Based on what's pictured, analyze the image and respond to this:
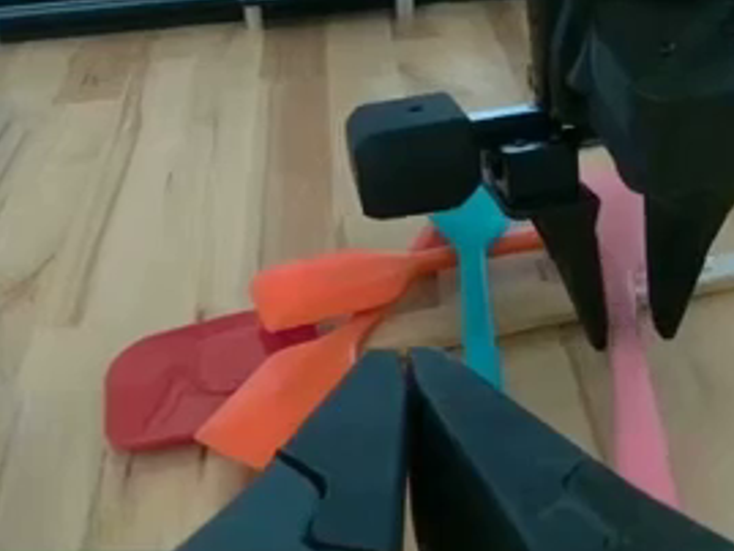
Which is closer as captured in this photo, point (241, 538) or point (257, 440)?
point (241, 538)

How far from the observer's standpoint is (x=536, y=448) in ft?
0.253

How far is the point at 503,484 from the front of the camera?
7.1 centimetres

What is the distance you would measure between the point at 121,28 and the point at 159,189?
0.749 ft

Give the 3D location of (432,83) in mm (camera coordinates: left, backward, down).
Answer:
(-39, -532, -116)

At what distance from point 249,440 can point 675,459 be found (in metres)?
0.143

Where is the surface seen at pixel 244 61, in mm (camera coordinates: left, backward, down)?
(82, -575, -141)

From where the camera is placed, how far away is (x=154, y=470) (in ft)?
1.027

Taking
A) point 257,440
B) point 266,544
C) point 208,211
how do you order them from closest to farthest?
point 266,544, point 257,440, point 208,211

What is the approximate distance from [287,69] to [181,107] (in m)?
0.076

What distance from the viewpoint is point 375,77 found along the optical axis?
544mm

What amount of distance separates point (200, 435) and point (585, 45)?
176mm

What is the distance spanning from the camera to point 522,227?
39.5cm

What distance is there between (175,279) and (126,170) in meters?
0.107

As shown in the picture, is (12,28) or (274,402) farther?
(12,28)

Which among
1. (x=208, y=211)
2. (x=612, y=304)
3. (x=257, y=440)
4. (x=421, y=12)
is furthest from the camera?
(x=421, y=12)

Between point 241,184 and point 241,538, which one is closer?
point 241,538

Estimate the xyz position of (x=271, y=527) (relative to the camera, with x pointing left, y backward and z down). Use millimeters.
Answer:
(7, -63, 18)

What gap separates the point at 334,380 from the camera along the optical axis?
0.320m

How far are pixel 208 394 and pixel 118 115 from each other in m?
0.260

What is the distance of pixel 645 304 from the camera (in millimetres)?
367

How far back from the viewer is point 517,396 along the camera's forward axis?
1.089ft

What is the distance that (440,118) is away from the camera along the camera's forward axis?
0.285 meters
